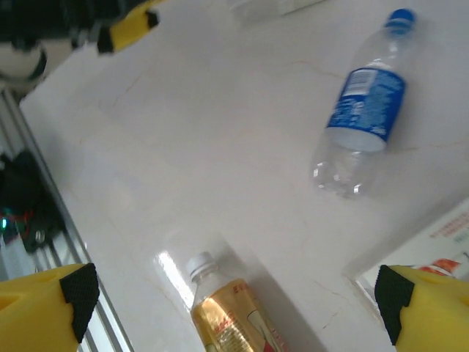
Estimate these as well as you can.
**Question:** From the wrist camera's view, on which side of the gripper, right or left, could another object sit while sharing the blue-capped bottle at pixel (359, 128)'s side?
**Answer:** Right

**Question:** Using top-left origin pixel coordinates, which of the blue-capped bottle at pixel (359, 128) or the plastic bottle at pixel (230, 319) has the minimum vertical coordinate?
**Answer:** The blue-capped bottle

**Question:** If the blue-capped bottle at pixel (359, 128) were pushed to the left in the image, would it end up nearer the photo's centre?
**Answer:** Yes

